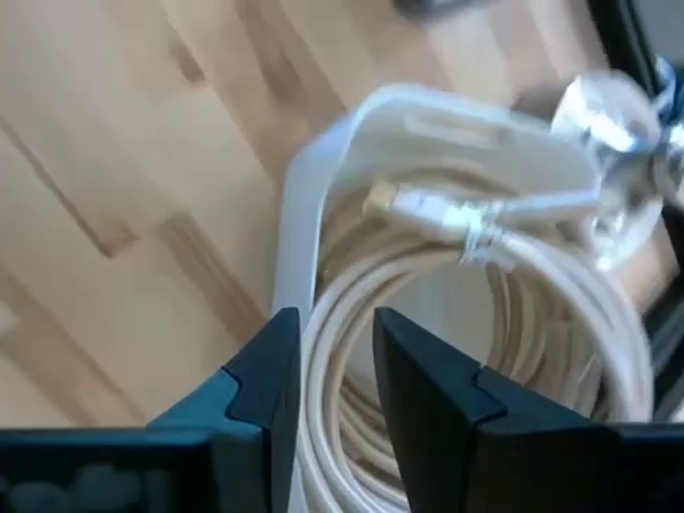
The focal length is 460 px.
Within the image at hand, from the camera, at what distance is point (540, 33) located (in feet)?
1.060

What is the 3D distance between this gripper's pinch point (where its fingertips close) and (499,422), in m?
0.052

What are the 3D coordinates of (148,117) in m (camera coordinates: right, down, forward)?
(-0.089, -0.064, 0.207)

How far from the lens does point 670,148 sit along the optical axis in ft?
0.893

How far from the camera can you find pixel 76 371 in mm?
200

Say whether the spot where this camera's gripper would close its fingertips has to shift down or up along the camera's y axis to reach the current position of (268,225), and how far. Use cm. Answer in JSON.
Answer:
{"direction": "up", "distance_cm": 3.4}

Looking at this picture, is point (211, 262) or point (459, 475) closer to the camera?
point (459, 475)

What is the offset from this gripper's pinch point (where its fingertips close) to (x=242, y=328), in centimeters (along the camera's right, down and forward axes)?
(-5.3, 1.9, 12.6)

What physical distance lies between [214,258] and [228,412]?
175 millimetres

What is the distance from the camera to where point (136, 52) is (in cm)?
20.2

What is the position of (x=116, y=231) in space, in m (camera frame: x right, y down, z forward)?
(-0.103, -0.011, 0.204)

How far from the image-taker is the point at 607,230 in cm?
31.0

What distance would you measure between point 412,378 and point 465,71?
0.855 feet

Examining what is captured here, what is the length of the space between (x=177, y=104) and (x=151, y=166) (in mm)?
32

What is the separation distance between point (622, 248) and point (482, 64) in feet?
0.499

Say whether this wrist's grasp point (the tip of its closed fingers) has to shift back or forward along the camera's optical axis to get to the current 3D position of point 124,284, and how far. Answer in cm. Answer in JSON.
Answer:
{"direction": "forward", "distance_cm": 9.7}

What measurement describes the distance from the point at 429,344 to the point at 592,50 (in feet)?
1.150

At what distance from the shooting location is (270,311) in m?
0.242

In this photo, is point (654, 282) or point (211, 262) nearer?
point (211, 262)

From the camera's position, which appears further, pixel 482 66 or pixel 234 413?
pixel 482 66

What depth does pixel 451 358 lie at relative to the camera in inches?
3.18

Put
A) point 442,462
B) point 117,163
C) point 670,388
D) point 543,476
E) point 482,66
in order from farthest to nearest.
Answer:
1. point 670,388
2. point 482,66
3. point 117,163
4. point 442,462
5. point 543,476

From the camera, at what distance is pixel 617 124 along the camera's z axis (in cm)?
30.6

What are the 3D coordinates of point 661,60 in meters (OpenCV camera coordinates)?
(0.238, -0.147, 0.364)

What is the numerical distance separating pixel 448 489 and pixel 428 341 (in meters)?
0.026

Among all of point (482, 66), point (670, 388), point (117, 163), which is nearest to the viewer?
point (117, 163)

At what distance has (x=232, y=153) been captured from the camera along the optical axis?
0.227 metres
